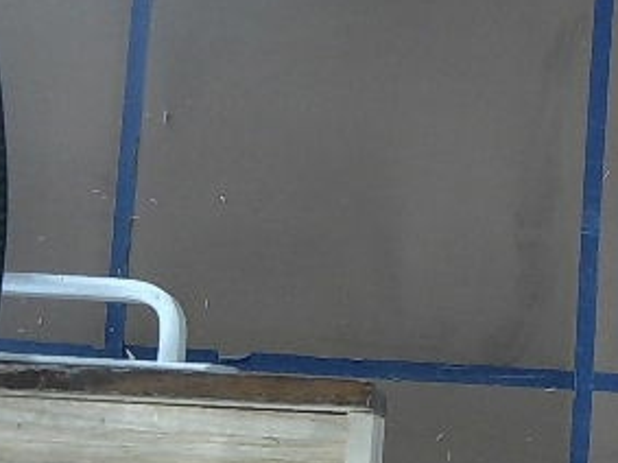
Looking at this photo, what's the depth of point x=226, y=343? 0.535 m.
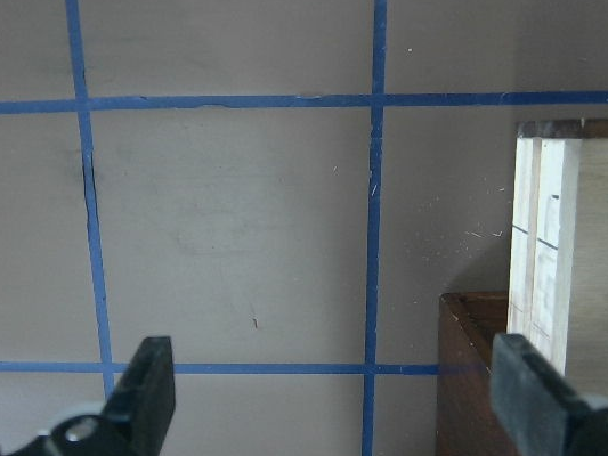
Looking at this photo, what's the depth of point x=548, y=416? 0.112 m.
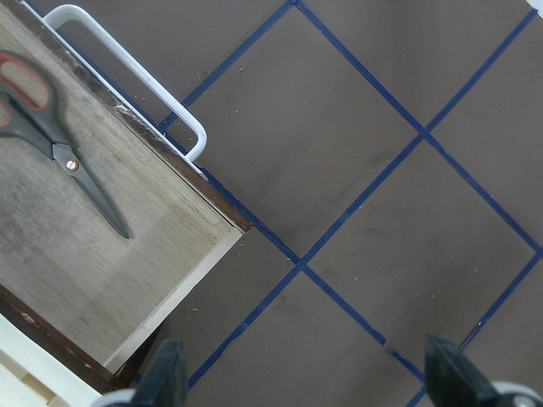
Looking at this photo, what's the depth of point x=94, y=370? 0.275 m.
